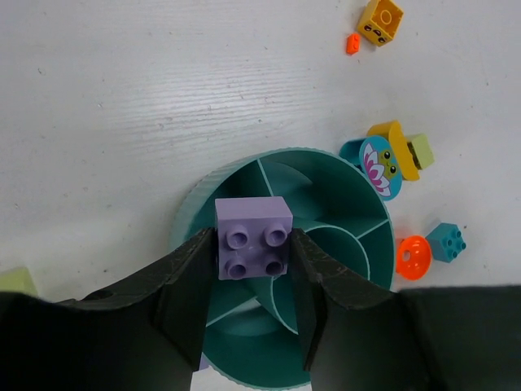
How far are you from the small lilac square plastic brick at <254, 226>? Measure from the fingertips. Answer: Looks like 1.5 cm.
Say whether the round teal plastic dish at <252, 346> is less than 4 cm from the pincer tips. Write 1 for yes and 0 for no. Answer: 0
